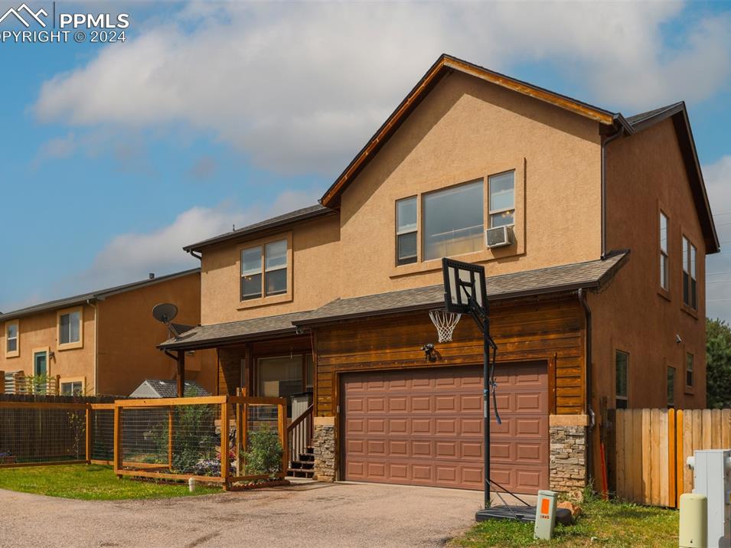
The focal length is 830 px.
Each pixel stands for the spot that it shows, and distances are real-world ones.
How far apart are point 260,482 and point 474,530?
656 centimetres

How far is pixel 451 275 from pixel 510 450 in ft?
13.5

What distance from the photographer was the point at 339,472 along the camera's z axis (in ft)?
59.5

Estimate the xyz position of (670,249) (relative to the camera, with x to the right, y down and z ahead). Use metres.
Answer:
(7.35, -0.58, 19.89)

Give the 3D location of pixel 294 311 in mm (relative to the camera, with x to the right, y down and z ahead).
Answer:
(-1903, 1013, 22067)

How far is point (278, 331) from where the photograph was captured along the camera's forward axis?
2033 centimetres

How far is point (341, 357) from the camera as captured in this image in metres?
18.2

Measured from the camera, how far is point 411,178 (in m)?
18.5

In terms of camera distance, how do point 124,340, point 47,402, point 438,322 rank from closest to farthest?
point 438,322 < point 47,402 < point 124,340

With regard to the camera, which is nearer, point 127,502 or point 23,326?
point 127,502

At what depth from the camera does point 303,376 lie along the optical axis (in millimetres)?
22817

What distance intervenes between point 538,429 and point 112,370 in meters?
19.9

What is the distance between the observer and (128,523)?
476 inches

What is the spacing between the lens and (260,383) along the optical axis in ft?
78.8

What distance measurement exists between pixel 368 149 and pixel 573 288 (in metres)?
7.06

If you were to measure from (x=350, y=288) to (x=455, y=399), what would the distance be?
4367 mm

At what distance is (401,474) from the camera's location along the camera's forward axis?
17.0 m

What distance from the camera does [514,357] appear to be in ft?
49.5

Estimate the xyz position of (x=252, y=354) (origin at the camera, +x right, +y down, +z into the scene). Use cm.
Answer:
(-328, 234, 2391)

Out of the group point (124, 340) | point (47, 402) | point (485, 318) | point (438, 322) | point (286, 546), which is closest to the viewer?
point (286, 546)

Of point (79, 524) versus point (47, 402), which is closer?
point (79, 524)

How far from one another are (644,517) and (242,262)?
14316 mm

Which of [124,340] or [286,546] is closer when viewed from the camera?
[286,546]
